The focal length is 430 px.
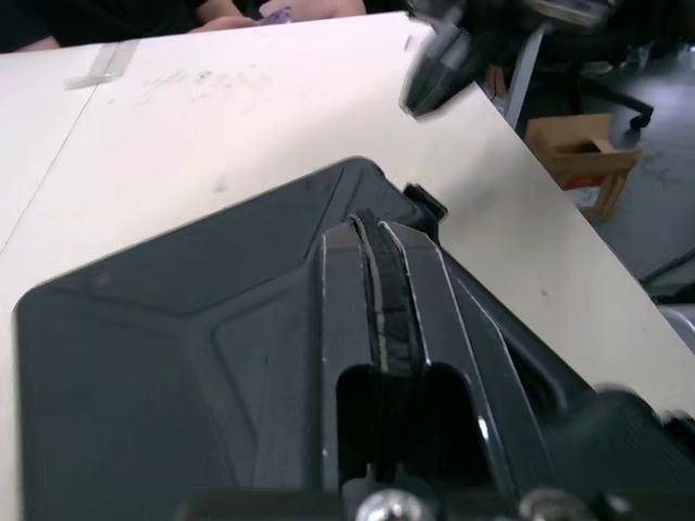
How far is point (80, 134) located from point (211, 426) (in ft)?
1.38

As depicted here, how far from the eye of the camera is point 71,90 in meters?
0.56

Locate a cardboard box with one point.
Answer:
(572, 155)

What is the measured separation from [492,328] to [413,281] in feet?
0.04

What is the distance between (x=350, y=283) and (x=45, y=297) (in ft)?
0.80

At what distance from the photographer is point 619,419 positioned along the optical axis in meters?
0.10

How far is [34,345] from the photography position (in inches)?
8.55

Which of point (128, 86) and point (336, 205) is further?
point (128, 86)

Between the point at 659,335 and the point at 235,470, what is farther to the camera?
the point at 659,335

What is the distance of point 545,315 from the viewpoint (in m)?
0.24

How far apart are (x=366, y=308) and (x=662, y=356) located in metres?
0.23

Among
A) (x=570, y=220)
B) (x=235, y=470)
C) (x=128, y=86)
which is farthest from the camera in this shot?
(x=128, y=86)

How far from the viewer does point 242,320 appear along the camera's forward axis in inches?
8.07

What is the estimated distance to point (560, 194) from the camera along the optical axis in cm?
31.4

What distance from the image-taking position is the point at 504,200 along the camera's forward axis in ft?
1.02

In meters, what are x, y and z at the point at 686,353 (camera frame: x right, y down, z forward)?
(0.176, 0.050, 0.217)

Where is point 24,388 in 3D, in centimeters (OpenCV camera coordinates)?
(-15.5, 6.3, 20.4)

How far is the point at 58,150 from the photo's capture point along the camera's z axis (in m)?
0.44
